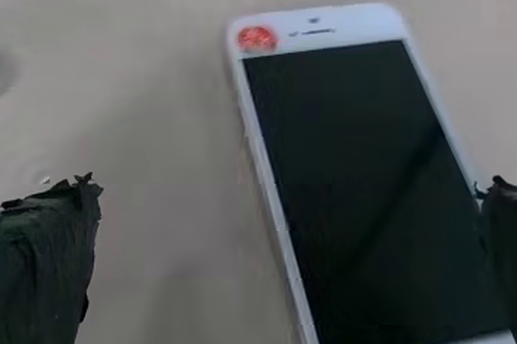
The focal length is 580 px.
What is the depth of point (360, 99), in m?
0.160
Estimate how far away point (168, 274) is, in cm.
13.3
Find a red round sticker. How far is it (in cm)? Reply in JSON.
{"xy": [256, 38], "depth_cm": 17.0}
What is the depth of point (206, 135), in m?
0.154
